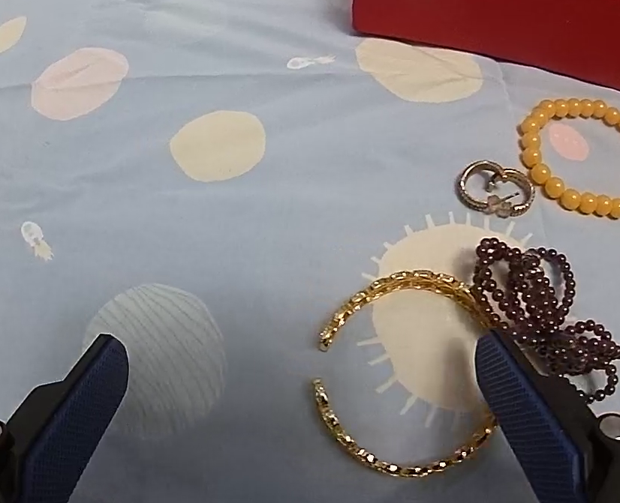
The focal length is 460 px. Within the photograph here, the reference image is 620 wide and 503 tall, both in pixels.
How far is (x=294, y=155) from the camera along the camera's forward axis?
6.25 inches

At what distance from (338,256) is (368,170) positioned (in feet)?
0.112

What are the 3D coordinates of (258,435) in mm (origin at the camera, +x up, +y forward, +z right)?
(-51, 120, -14)

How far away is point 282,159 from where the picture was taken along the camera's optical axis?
0.158m

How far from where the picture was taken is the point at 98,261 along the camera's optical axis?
141 mm

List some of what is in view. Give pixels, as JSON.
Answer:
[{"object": "tangled dark purple bead strand", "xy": [545, 307]}]

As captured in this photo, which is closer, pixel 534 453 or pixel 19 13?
pixel 534 453

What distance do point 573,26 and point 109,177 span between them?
19.5 cm

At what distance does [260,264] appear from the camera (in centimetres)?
14.2

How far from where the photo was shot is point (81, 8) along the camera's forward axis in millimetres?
203

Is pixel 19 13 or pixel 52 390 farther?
pixel 19 13

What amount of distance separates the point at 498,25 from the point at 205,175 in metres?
0.131

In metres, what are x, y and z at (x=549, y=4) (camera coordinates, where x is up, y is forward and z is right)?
(0.095, 0.146, 0.096)

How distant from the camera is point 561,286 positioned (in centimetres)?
13.7

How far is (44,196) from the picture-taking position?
15.2 centimetres

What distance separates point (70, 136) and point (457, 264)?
153 millimetres

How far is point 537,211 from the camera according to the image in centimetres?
14.9

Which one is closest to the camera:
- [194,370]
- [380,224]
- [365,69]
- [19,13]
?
[194,370]
